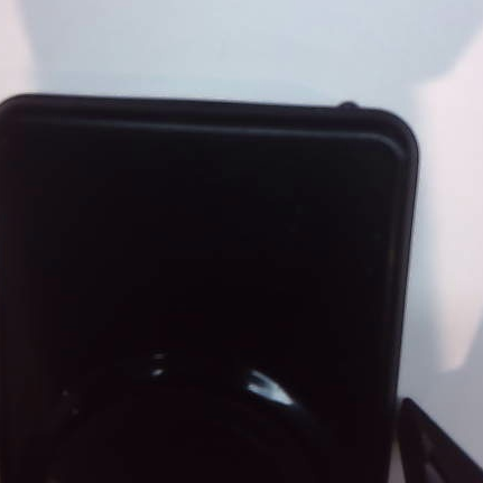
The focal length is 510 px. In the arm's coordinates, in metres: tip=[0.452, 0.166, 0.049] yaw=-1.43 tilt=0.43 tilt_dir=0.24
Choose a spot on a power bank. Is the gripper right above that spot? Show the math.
Power bank: at (202, 281)
Spot straight below the gripper: (198, 410)
Gap right in the picture ≈ 0.002 m
Gap up in the picture ≈ 0.028 m
Picture right, in the arm's axes = (cos(yaw), sin(yaw)) = (cos(-1.43), sin(-1.43)) = (0.140, -0.990)
Picture up, in the arm's axes = (-sin(yaw), cos(yaw)) = (0.990, 0.140)
Move = gap right · picture right + gap up · picture up = 0.002 · (0.140, -0.990) + 0.028 · (0.990, 0.140) = (0.028, 0.002) m
New position = tip + move = (0.452, 0.166) + (0.028, 0.002) = (0.480, 0.168) m
Length of the move = √(0.028² + 0.002²) = 0.028 m
Lined up (within 0.02 m)? 0.028 ≥ 0.02, so no
